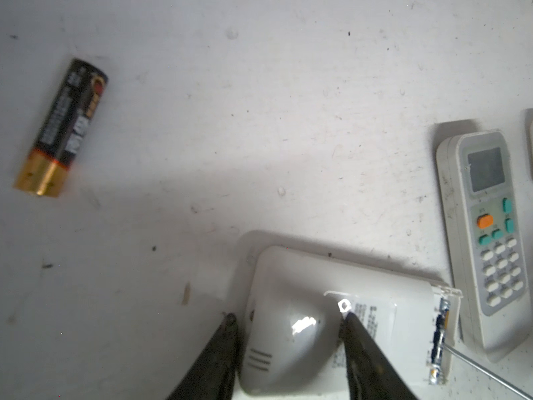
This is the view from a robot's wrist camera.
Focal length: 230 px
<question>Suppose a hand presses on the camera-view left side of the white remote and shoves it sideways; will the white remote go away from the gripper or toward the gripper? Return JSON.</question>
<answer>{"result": "away from the gripper"}</answer>
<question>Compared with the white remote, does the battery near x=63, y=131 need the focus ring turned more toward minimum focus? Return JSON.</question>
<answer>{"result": "yes"}</answer>
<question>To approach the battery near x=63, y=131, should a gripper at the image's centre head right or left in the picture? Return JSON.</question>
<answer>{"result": "left"}</answer>
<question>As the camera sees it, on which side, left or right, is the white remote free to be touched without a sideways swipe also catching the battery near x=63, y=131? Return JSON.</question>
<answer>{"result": "right"}</answer>
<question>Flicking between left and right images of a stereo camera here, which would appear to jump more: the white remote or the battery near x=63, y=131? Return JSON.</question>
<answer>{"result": "the battery"}</answer>
